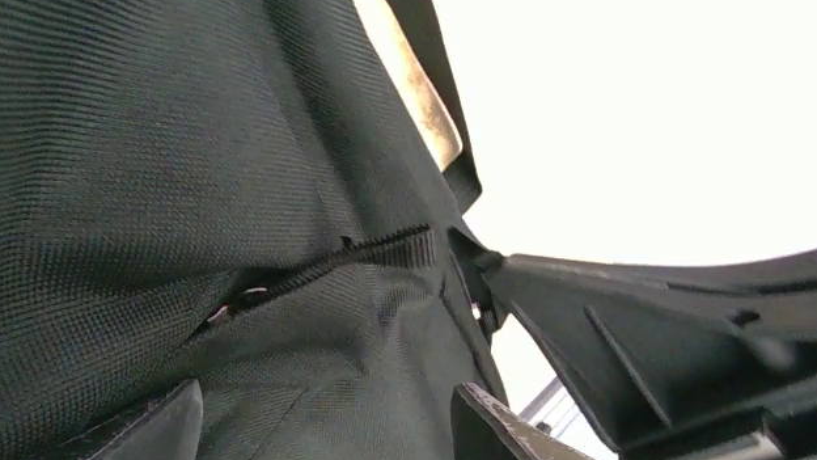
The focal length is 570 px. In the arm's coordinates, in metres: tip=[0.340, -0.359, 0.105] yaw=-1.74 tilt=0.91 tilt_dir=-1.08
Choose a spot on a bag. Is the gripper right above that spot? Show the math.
Bag: pixel (149, 309)
Spot straight below the gripper: (265, 362)
Error right in the image: about -0.034 m
Error up in the image: about 0.026 m
Image right, in the arm's axes = (cos(yaw), sin(yaw)) = (cos(-1.74), sin(-1.74)) = (-0.168, -0.986)
Image up, in the arm's axes = (-sin(yaw), cos(yaw)) = (0.986, -0.168)
Move = error right * image right + error up * image up = -0.034 * (-0.168, -0.986) + 0.026 * (0.986, -0.168) = (0.031, 0.029) m
Target = tip + move = (0.340, -0.359) + (0.031, 0.029) = (0.371, -0.330) m
Distance to move = sqrt(0.031^2 + 0.029^2) = 0.042 m
Lined up (within 0.02 m)? 0.042 >= 0.02, so no
